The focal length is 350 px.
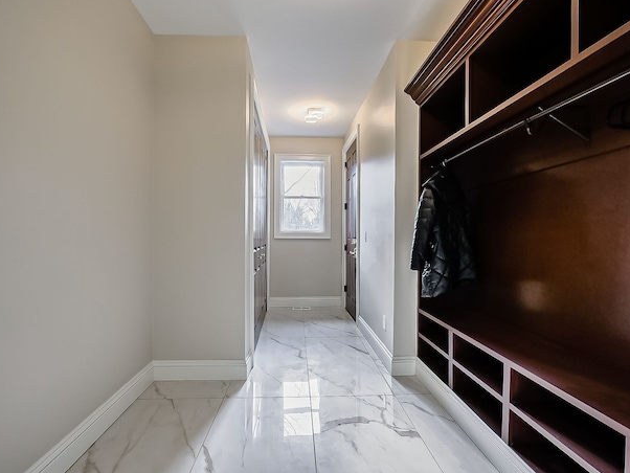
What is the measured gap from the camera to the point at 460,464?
1537 mm

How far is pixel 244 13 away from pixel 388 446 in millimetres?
2617

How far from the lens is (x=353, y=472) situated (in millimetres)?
1491

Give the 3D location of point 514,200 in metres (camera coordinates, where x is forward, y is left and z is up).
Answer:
(1.88, -1.09, 0.20)

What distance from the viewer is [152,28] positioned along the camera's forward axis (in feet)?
7.85

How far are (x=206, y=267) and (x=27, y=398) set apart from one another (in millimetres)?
1253

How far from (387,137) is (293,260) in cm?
260

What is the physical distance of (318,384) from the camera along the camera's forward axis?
2.39 meters

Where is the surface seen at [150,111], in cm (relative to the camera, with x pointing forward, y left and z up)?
(239, 112, 85)

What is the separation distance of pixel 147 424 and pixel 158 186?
149 centimetres

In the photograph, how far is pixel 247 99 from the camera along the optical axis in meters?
2.56

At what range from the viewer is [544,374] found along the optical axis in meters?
1.26

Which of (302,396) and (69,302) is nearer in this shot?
(69,302)

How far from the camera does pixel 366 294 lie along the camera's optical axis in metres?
3.38

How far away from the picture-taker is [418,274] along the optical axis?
2.40m

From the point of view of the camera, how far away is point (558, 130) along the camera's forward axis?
1575mm

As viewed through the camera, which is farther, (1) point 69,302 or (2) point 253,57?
(2) point 253,57

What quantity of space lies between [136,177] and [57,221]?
0.78m

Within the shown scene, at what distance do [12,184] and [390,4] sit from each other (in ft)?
7.09

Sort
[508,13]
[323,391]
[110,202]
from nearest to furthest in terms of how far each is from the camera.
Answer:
[508,13]
[110,202]
[323,391]

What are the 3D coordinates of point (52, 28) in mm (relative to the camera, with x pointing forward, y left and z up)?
(1464, 1086, 861)

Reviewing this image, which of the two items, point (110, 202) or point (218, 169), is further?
point (218, 169)

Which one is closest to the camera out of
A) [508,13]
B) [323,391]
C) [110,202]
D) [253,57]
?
[508,13]
